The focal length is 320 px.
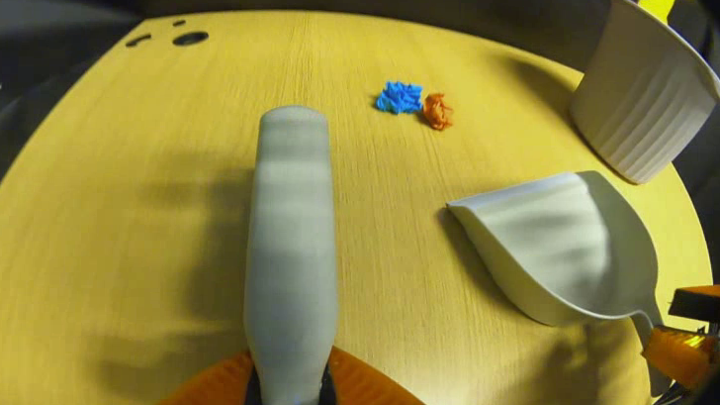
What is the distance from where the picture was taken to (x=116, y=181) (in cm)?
20.3

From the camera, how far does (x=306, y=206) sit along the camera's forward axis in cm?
13.1

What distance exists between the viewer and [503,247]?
0.642 feet

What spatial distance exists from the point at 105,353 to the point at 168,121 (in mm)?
239

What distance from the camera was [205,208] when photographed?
20.7 centimetres

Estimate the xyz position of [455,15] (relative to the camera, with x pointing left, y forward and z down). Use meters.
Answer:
(-0.205, 0.482, -0.391)

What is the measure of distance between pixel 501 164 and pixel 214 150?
27.4 centimetres

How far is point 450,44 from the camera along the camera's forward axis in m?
0.475

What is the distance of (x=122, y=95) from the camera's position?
268 millimetres

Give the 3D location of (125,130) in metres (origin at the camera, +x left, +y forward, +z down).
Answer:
(0.223, 0.238, -0.084)

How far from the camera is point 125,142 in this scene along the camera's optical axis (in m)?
0.229

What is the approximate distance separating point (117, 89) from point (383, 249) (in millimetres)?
362

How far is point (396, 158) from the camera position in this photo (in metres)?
0.273

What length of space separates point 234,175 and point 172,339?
144 mm

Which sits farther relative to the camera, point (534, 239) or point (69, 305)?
point (534, 239)
